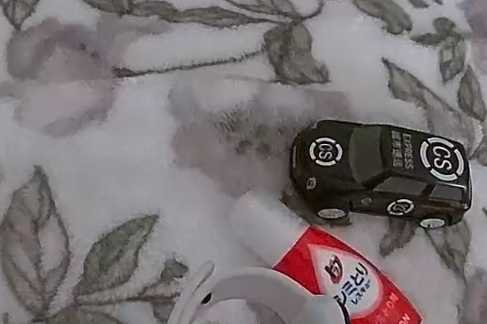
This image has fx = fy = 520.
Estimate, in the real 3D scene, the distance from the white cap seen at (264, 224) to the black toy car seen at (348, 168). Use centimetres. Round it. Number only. 4
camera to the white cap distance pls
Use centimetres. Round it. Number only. 17
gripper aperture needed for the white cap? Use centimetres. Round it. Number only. 2
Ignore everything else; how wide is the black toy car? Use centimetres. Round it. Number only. 3
